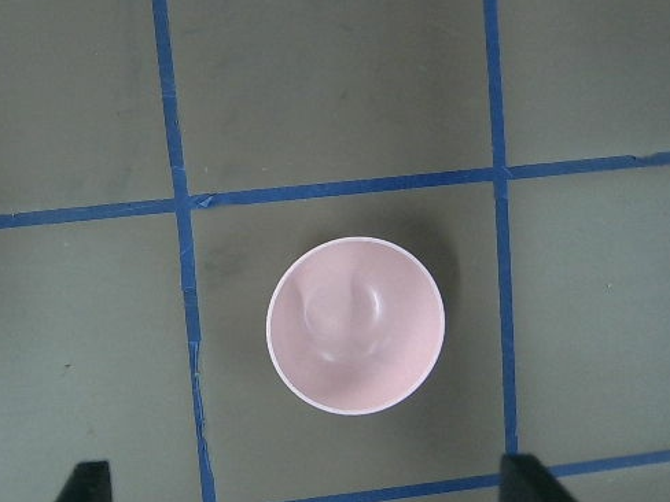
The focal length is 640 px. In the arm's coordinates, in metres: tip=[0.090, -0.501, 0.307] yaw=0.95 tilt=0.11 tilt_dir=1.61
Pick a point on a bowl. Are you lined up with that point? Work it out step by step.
Bowl: pixel (356, 323)
Where the gripper would land: (238, 308)
Offset right in the picture ≈ 0.087 m
Offset up in the picture ≈ -0.013 m
Picture right, in the arm's axes = (cos(yaw), sin(yaw)) = (cos(0.95), sin(0.95)) = (0.582, 0.813)
Picture up, in the arm's axes = (-sin(yaw), cos(yaw)) = (-0.813, 0.582)
Move = offset right × picture right + offset up × picture up = 0.087 × (0.582, 0.813) + (-0.013) × (-0.813, 0.582) = (0.061, 0.063) m
Goal = tip + move = (0.090, -0.501) + (0.061, 0.063) = (0.151, -0.438) m
Length of the move = √(0.061² + 0.063²) = 0.088 m
Lined up (within 0.02 m)? 0.088 ≥ 0.02, so no
